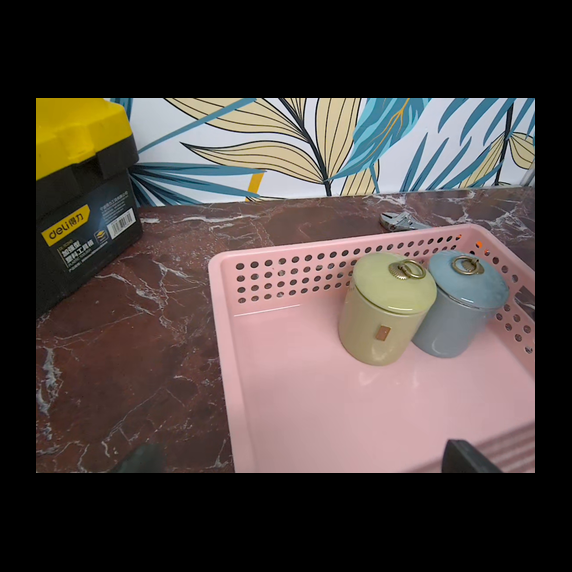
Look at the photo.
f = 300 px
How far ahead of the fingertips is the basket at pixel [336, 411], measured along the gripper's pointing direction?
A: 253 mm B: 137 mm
B
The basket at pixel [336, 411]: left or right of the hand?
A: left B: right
B
